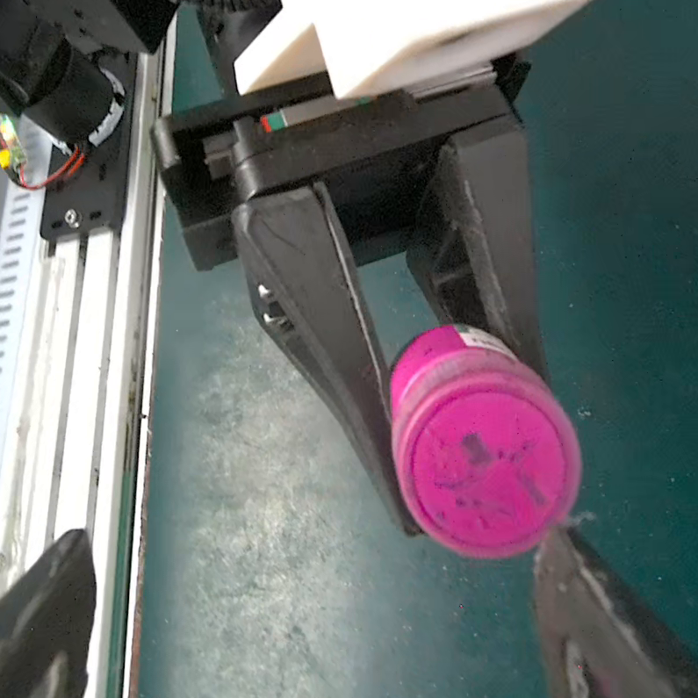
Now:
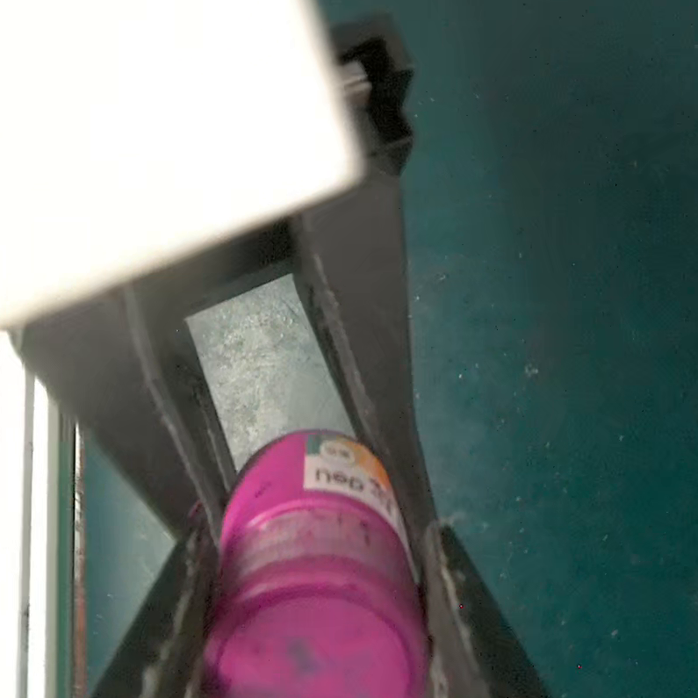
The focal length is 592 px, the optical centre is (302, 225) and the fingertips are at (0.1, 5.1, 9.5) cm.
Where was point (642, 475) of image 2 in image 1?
[696, 517]
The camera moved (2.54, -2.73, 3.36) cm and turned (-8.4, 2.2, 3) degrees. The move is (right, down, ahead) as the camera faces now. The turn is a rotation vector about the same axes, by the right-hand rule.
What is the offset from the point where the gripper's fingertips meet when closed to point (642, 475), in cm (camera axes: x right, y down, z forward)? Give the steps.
Match in image 1: (696, 517)
Lens distortion: small
With the camera's turn undone = (696, 517) rotated by (8.4, -2.2, -3) degrees = (655, 392)
Shift in y = 392 − 475 = -83 px
Pixels from centre = 392 − 225 = 167 px
Depth = (focal length × move down − pixels from centre × move ahead) / shift = (592 × (-2.73) − 167 × 3.36) / (-83) = (-1616.16 − 561.12) / (-83) = -2177.28 / (-83) = 26.2 cm
Right of the camera ≈ 14.9 cm
Down from the camera ≈ 10.4 cm
Offset = (right, down, depth) − fingertips = (14.9, 10.4, 26.2) − (0.1, 5.1, 9.5) = (14.8, 5.3, 16.7) cm
Is that point where the fingertips would close? no
